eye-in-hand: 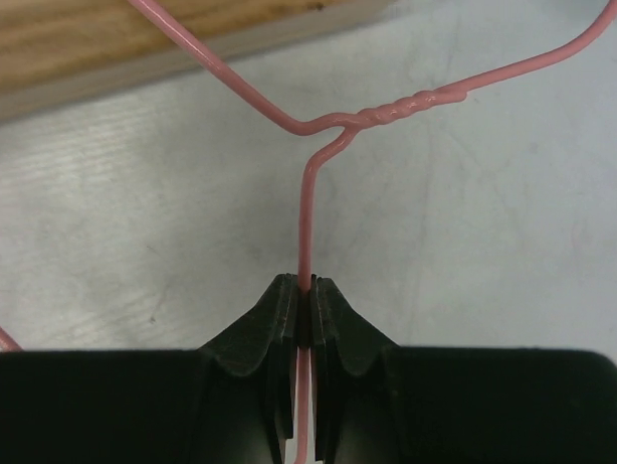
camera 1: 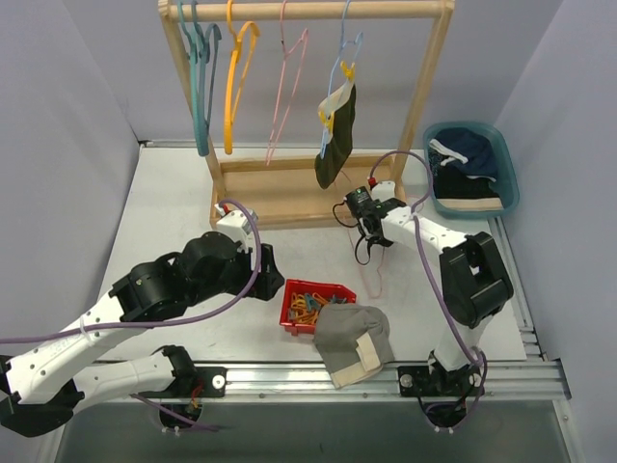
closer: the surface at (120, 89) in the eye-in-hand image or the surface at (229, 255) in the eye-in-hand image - the surface at (120, 89) in the eye-in-hand image
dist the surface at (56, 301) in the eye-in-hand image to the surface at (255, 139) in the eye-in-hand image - 0.113 m
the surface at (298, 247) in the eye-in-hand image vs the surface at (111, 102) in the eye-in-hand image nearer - the surface at (111, 102) in the eye-in-hand image
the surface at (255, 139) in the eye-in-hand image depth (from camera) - 0.183 m
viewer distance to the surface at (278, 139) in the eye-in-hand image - 0.187 m
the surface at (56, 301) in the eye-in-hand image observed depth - 0.171 m
